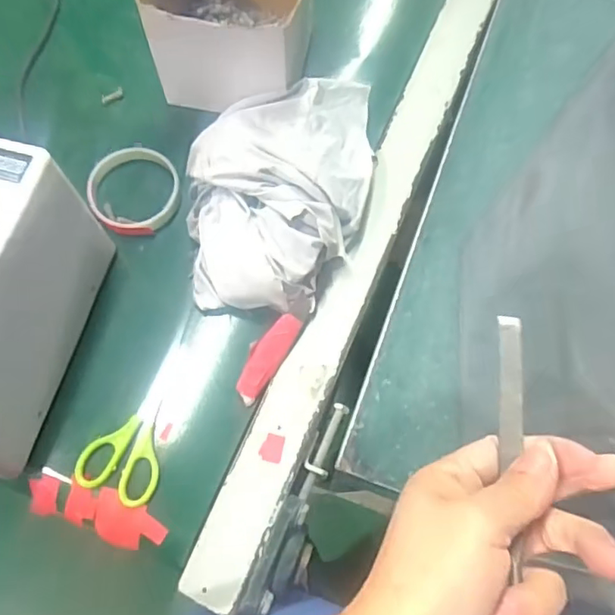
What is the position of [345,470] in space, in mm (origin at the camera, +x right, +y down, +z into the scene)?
(31, 133, 457)

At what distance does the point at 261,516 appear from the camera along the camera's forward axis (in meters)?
0.429

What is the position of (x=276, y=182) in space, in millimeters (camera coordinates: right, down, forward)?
(-25, -102, 458)

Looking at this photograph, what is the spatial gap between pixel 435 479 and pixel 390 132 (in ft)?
1.359

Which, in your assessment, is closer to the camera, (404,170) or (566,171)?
(566,171)

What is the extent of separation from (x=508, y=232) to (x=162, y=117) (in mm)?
353

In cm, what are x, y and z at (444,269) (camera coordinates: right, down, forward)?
(12.7, -3.5, 51.8)

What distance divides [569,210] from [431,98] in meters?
0.301

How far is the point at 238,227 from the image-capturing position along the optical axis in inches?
18.00

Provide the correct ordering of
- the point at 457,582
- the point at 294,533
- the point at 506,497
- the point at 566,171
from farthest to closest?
1. the point at 294,533
2. the point at 566,171
3. the point at 506,497
4. the point at 457,582

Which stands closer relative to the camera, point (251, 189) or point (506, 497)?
point (506, 497)

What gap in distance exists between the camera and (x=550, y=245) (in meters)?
0.332

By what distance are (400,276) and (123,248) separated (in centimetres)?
25.4

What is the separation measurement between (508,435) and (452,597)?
7.8cm

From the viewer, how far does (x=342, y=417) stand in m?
0.476

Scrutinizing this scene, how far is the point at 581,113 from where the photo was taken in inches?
12.34

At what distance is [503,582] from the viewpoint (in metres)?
0.187

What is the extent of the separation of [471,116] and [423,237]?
15.3 cm

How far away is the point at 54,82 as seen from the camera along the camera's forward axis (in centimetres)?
55.8

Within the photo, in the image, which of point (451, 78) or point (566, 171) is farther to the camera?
point (451, 78)

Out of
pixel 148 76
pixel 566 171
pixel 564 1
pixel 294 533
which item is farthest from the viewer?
pixel 564 1

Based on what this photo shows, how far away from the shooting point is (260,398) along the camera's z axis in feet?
1.523

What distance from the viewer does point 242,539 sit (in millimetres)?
424
